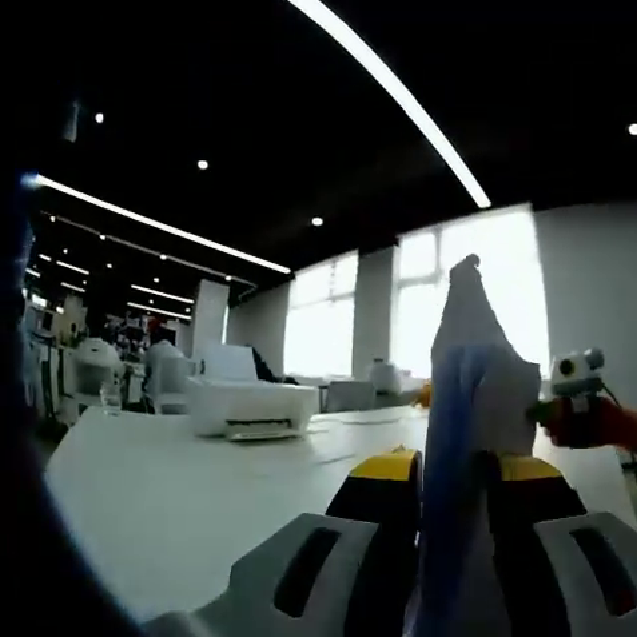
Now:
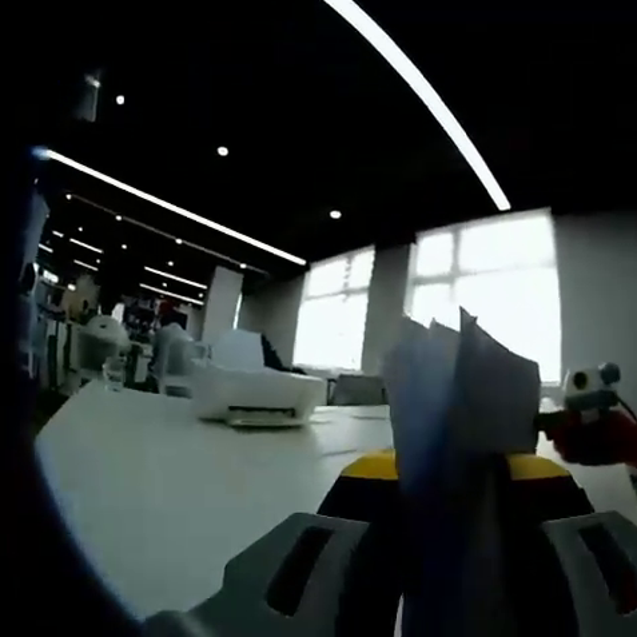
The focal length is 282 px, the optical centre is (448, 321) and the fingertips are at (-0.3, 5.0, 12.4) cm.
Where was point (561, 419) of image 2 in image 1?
[552, 408]
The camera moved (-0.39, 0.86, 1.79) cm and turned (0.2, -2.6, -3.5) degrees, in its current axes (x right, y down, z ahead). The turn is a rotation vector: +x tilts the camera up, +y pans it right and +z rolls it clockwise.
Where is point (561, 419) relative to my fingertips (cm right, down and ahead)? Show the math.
In image 1: (552, 408)
Lens distortion: too large to triangulate
Estimated depth ≈ 31.2 cm
Right of the camera ≈ 13.9 cm
Down from the camera ≈ 12.1 cm
Offset = (right, down, depth) − fingertips = (13.9, 12.1, 31.2) − (-0.3, 5.0, 12.4) = (14.2, 7.1, 18.8) cm
Would closing now pinch that exact spot? no
